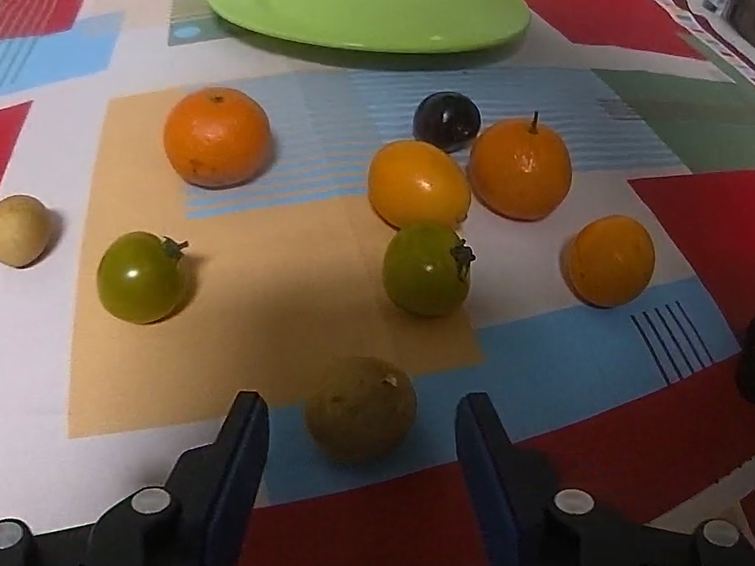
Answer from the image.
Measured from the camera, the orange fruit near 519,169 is 17.5 cm away.
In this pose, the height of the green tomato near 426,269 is 2.4 cm.
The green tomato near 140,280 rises 2.5 cm from the work surface.
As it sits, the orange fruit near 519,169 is 3.3 cm tall.
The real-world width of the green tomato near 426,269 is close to 2.6 cm.
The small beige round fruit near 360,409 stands 2.4 cm high.
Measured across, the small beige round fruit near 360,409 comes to 2.4 cm.
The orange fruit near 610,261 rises 2.7 cm from the work surface.
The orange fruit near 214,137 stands 3.2 cm high.
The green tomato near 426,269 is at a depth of 14.7 cm.
